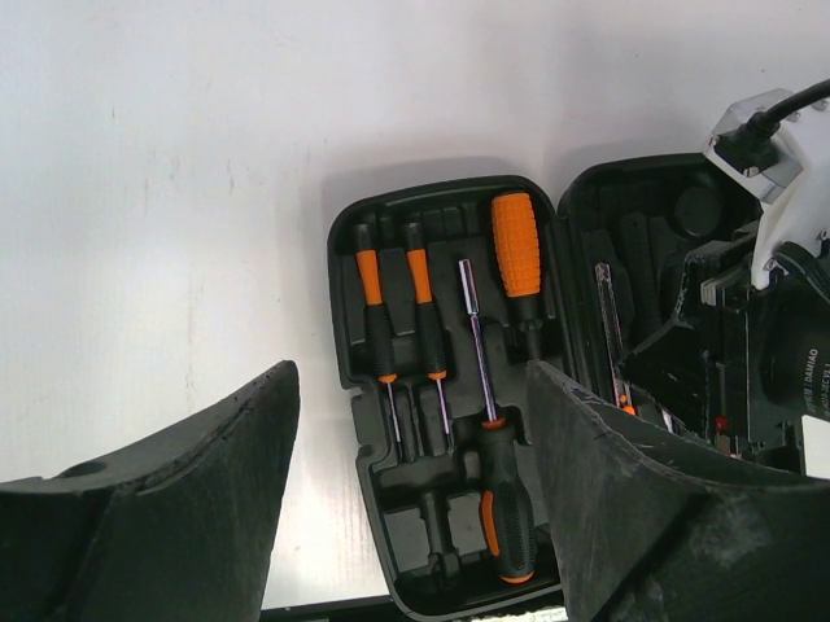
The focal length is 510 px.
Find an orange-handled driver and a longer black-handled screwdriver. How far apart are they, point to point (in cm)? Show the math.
Orange-handled driver: at (516, 240), depth ~ 30.3 cm
Longer black-handled screwdriver: at (507, 506), depth ~ 29.7 cm
Offset across the image ~ 15.8 cm
Depth offset = 30.3 - 29.7 = 0.6 cm
Straight-line distance = sqrt(offset across the image**2 + depth offset**2) = sqrt(15.8**2 + 0.6**2) = 15.8 cm
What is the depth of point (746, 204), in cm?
34.1
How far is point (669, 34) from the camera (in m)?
0.366
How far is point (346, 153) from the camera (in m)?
0.318
